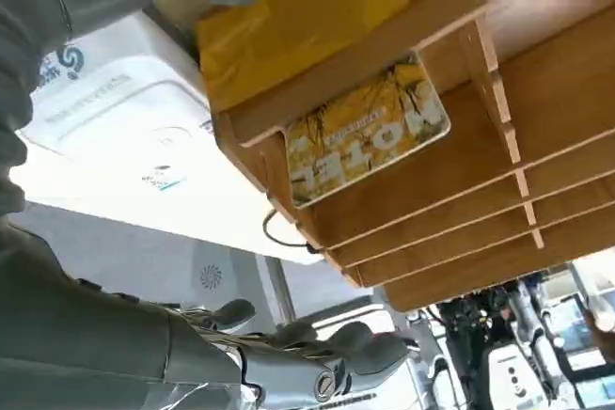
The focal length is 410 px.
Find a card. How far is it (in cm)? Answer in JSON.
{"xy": [366, 132], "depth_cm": 13.2}
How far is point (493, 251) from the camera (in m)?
0.243
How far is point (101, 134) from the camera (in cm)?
19.4
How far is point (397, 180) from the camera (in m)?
0.207
